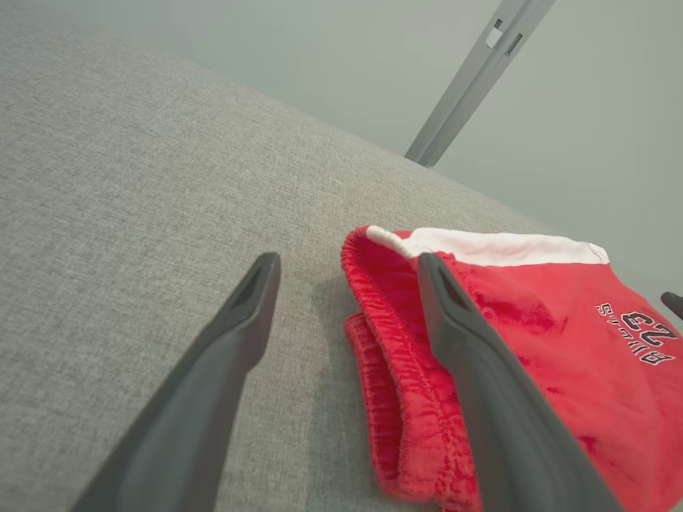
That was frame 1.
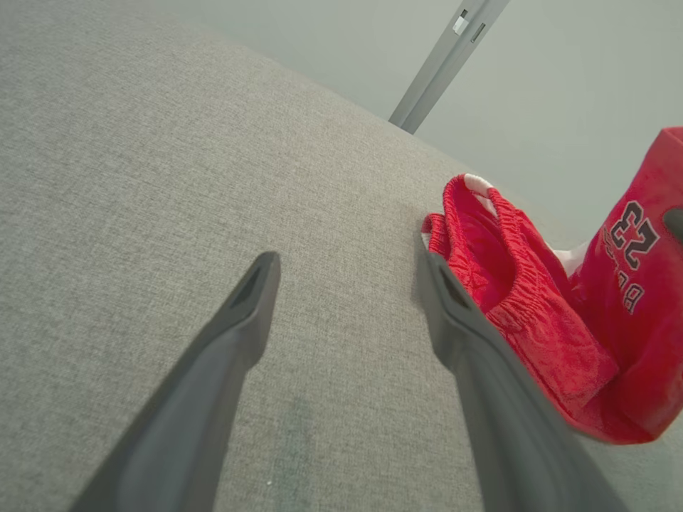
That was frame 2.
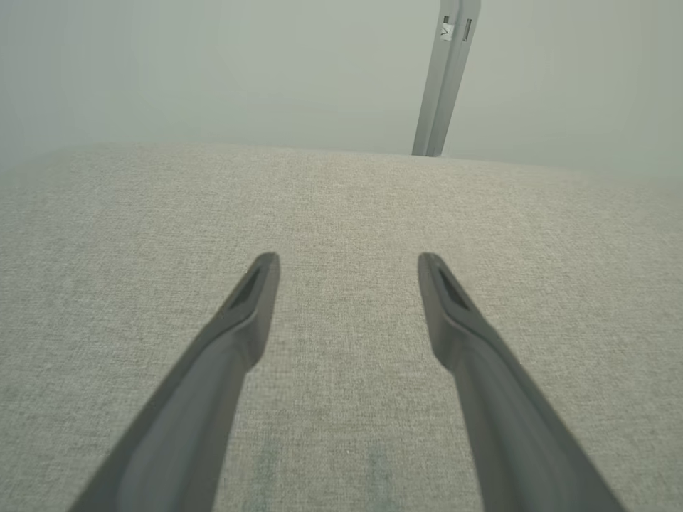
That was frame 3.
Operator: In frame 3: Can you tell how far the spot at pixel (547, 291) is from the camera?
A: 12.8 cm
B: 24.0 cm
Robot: B
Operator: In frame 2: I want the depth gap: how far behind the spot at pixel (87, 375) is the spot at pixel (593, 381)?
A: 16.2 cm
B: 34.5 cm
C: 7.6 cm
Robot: C
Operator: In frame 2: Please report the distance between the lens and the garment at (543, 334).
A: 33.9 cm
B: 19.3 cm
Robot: B
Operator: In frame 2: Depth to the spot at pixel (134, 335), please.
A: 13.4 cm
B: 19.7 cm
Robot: A
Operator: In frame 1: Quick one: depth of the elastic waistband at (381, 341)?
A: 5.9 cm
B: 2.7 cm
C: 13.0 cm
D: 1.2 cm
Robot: C
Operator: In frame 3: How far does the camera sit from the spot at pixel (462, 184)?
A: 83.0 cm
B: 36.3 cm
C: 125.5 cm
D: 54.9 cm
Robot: B
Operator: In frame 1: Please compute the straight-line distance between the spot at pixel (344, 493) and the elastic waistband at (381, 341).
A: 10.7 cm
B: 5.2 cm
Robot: B
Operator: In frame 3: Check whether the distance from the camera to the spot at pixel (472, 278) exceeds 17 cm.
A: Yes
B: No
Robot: A
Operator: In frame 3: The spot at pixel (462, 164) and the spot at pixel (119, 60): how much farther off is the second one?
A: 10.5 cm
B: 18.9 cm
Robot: B
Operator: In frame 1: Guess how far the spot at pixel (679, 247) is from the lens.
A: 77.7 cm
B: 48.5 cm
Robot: A
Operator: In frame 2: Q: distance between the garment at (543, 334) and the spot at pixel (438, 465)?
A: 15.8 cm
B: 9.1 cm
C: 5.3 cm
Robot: B
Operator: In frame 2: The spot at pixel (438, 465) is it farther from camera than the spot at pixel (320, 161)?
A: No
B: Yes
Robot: A
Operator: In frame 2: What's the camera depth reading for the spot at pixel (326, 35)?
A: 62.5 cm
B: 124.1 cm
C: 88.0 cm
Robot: A
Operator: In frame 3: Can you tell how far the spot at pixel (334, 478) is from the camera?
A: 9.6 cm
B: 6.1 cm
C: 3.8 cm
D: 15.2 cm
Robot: D
